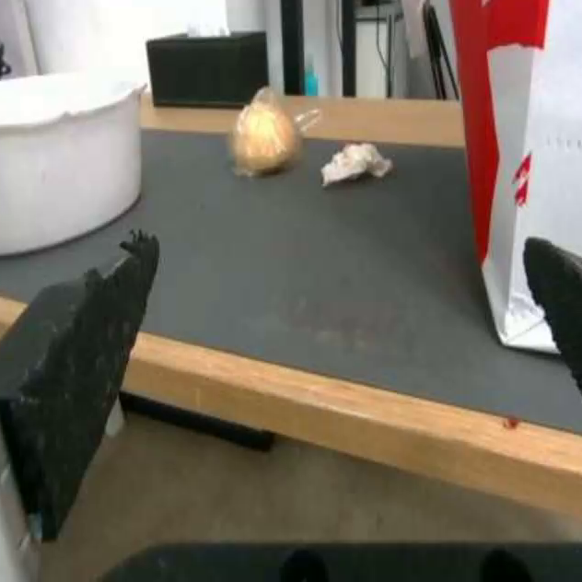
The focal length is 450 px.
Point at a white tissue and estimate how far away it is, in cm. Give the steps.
Pixel: (359, 159)
Edge pixels: (322, 168), (384, 157)
Span in the image = √((384 − 322)² + (168 − 157)²) = 63 px
Physical span ≈ 7.2 cm
Distance from the camera = focal length × physical span ÷ span in the image = 450 × 7.2 ÷ 63 = 51.4 cm
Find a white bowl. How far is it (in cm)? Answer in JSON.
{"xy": [21, 164], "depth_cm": 36.6}
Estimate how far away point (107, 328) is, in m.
0.098
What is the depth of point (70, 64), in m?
1.107
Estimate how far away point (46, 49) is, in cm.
111.9
